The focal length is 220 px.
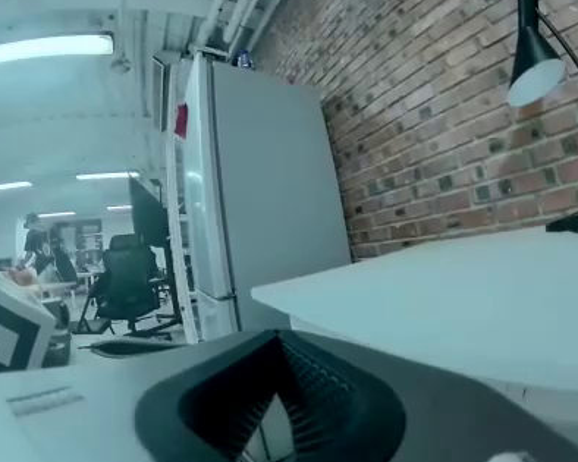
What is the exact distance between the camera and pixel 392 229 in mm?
736

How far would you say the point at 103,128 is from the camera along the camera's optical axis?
2378 mm

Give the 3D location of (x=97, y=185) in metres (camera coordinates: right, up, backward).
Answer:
(-3.264, 0.765, -2.992)

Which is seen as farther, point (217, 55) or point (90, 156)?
point (90, 156)

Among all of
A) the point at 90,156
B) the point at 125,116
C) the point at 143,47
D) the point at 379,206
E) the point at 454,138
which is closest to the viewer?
the point at 454,138

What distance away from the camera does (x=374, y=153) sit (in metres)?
0.76

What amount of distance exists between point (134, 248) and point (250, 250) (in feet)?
6.44

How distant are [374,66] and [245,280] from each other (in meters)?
0.87

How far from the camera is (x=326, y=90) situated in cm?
91.1

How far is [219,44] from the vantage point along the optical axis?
1.44 metres

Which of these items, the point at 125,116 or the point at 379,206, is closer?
the point at 379,206

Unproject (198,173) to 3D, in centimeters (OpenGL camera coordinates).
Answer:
(-27.3, 17.3, -62.6)

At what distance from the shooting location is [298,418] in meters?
0.09

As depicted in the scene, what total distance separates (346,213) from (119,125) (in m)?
3.34

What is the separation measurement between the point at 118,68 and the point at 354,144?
6.618 ft

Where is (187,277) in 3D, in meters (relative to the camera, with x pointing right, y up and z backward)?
(-0.504, -0.236, -1.023)

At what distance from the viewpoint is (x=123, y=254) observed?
1872 millimetres

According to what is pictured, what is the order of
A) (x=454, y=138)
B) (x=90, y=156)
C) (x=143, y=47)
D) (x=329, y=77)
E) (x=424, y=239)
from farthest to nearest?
(x=90, y=156) > (x=143, y=47) > (x=329, y=77) > (x=424, y=239) > (x=454, y=138)

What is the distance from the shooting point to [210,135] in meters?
0.61

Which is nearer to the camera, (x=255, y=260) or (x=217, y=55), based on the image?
(x=255, y=260)

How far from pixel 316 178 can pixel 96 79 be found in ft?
9.07

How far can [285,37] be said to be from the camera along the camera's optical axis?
1105 millimetres

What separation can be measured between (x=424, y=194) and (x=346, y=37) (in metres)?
0.74
